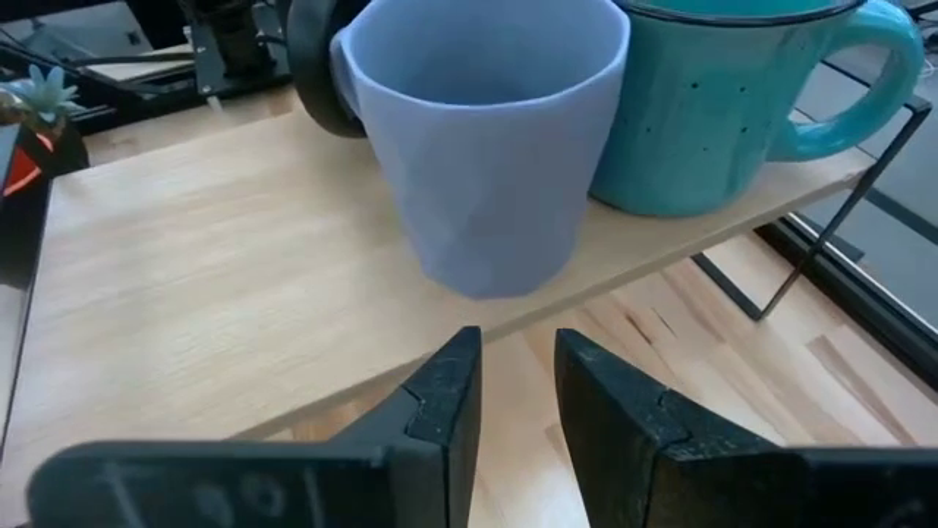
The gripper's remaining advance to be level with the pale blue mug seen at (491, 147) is 1.8 in.
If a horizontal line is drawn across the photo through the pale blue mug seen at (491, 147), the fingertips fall below it.
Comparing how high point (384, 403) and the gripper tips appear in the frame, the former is lower.
